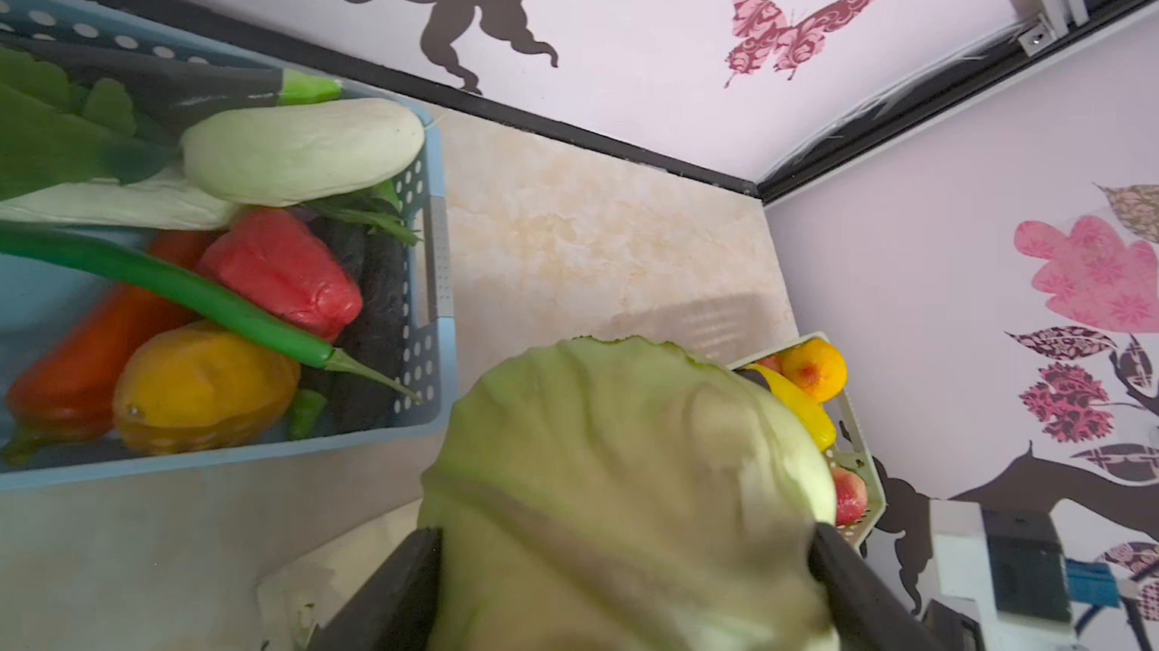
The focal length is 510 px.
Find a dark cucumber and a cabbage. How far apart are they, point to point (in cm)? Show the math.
Dark cucumber: pixel (365, 250), depth ≈ 33.7 cm
Cabbage: pixel (629, 488), depth ≈ 8.0 cm
Gap across the image ≈ 17.3 cm
Depth gap = 33.7 - 8.0 = 25.7 cm
Straight-line distance = √(gap across the image² + depth gap²) = √(17.3² + 25.7²) = 31.0 cm
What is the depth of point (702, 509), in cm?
7.8
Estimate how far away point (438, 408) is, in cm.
30.0
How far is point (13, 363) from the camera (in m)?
0.249
